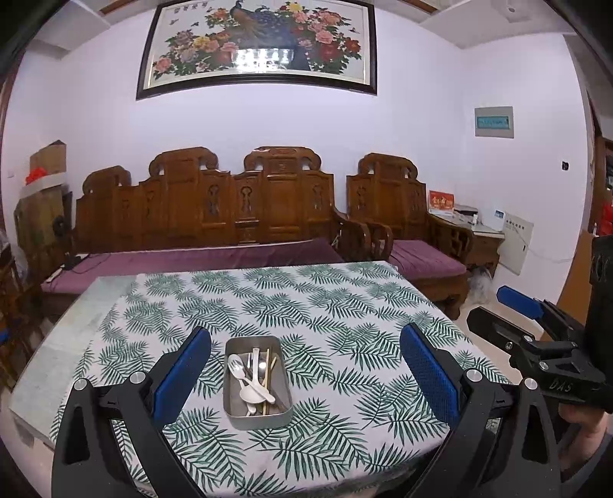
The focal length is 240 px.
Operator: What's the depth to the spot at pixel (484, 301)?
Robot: It's 1592 mm away.
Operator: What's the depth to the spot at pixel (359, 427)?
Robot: It's 348 mm away.
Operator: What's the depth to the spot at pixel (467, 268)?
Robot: It's 1575 mm away.
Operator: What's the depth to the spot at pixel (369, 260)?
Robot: It's 1126 mm away.
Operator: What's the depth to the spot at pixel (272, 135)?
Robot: It's 1442 mm away.
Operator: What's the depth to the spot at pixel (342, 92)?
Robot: It's 1394 mm away.
